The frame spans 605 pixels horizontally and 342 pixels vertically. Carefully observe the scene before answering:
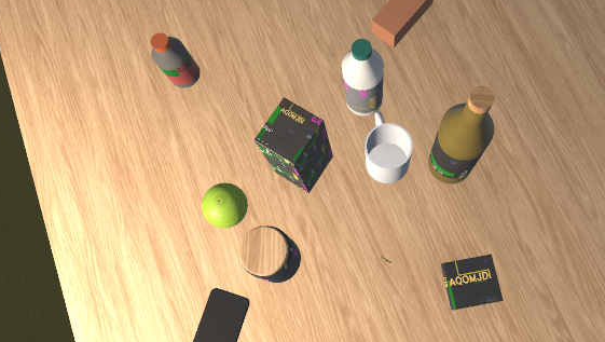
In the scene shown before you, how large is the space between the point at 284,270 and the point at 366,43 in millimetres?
358

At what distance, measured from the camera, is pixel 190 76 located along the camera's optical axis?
102.2 cm

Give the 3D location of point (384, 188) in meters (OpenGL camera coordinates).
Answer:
(0.143, -0.030, -0.956)

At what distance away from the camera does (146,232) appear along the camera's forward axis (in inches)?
38.99

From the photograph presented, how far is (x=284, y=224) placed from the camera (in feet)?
3.16

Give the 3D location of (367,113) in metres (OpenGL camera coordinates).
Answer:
(0.116, 0.103, -0.983)

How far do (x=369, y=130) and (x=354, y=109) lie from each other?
0.152 feet

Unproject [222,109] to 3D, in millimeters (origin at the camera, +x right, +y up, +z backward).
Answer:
(-147, 114, -1032)

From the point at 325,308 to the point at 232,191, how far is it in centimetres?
24.6

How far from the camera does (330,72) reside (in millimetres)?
1024

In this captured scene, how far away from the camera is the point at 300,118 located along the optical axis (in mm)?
804

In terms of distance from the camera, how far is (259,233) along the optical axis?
830mm

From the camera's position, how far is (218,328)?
0.92 meters

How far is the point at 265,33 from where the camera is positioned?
1.06m

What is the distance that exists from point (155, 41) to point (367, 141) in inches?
15.36

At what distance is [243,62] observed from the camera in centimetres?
105.1
